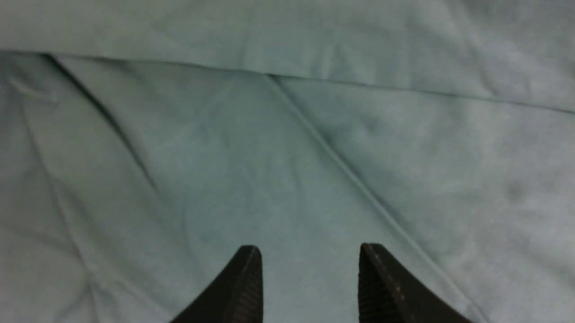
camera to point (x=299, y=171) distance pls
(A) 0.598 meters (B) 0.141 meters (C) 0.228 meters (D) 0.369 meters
C
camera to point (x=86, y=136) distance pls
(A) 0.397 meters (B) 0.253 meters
B
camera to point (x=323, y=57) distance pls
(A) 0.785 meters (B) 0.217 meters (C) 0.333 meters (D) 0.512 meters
B
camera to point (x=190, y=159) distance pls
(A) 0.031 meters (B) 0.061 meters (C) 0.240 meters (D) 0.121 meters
C
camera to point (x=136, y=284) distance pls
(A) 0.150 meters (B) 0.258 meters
B
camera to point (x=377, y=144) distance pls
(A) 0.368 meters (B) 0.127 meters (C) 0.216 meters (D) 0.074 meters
C
